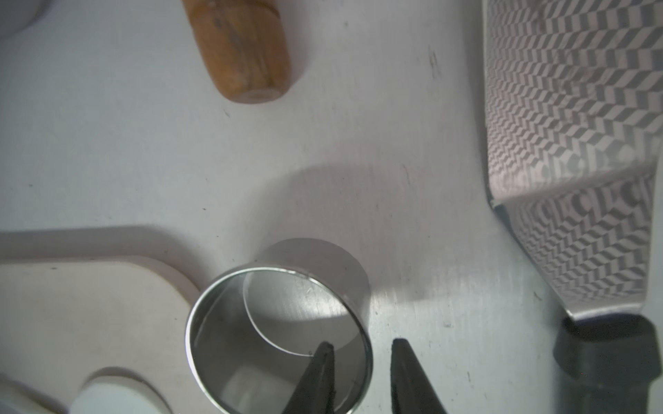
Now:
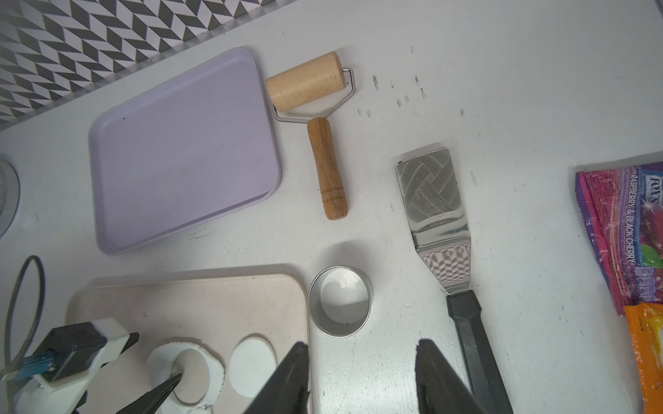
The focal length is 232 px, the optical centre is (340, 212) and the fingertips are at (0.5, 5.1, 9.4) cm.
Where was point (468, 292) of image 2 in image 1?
[635, 324]
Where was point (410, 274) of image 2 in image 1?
[463, 257]
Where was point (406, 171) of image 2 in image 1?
out of view
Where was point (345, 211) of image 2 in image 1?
[282, 72]
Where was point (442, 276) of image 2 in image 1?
[555, 269]
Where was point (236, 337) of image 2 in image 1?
[75, 372]
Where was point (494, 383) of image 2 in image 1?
out of view
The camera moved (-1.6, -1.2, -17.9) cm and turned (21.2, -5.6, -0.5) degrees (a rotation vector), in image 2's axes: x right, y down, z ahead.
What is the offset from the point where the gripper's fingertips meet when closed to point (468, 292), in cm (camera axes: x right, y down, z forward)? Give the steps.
In image 1: (635, 324)
Lens distortion: small
Corrected for the turn = (635, 324) rotated by (-21.2, 5.6, 0.5) degrees = (836, 506)
Shift in x = 836 − 468 = 368 px
Pixels from centre = 836 − 340 = 496 px
Depth = (focal length × move right − pixels from centre × move ahead) / shift = (232 × (-1.6) − 496 × (-17.9)) / 368 = (-371.2 − (-8878.4)) / 368 = 8507.2 / 368 = 23.1 cm
Right of the camera ≈ 12.6 cm
Down from the camera ≈ 7.3 cm
From the fingertips = (right, down, depth) − fingertips = (12.6, 7.3, 23.1) − (0.5, 5.1, 9.4) = (12.1, 2.2, 13.7) cm
Is that point where the fingertips would close? no
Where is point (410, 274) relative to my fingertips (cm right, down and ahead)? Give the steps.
In image 1: (463, 257)
Lens distortion: small
Corrected for the turn = (463, 257) rotated by (-21.2, 5.6, 0.5) degrees = (517, 367)
Shift in x = 517 − 410 = 107 px
Pixels from centre = 517 − 340 = 177 px
Depth = (focal length × move right − pixels from centre × move ahead) / shift = (232 × (-1.6) − 177 × (-17.9)) / 107 = (-371.2 − (-3168.3)) / 107 = 2797.1 / 107 = 26.1 cm
Right of the camera ≈ 7.8 cm
Down from the camera ≈ 6.4 cm
From the fingertips = (right, down, depth) − fingertips = (7.8, 6.4, 26.1) − (0.5, 5.1, 9.4) = (7.3, 1.3, 16.7) cm
Is that point where the fingertips would close? no
